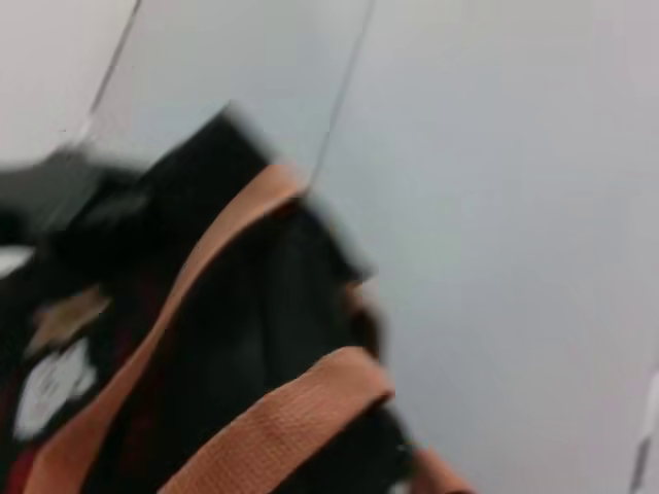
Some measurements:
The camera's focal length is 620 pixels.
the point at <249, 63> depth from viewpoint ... 0.871 meters
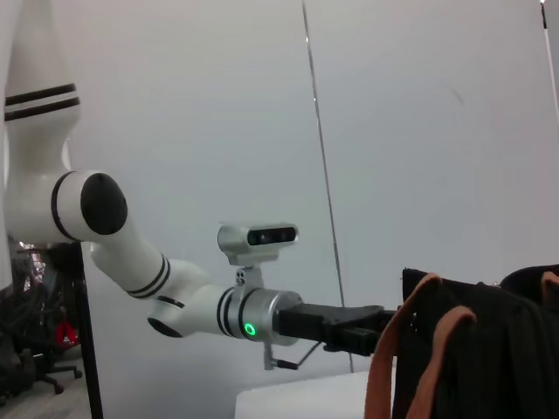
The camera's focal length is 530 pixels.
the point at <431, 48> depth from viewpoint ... 0.946 meters
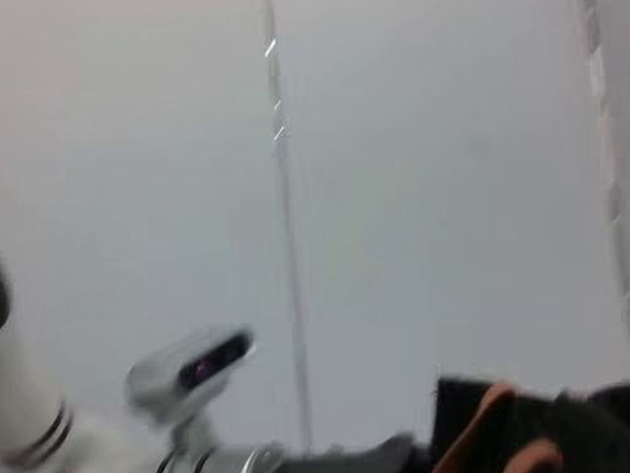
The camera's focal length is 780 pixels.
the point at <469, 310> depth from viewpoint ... 0.977 meters
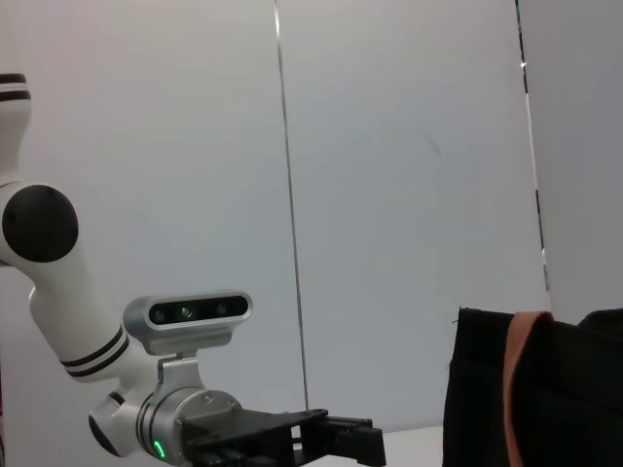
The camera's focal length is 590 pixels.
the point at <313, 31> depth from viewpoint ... 0.972 meters
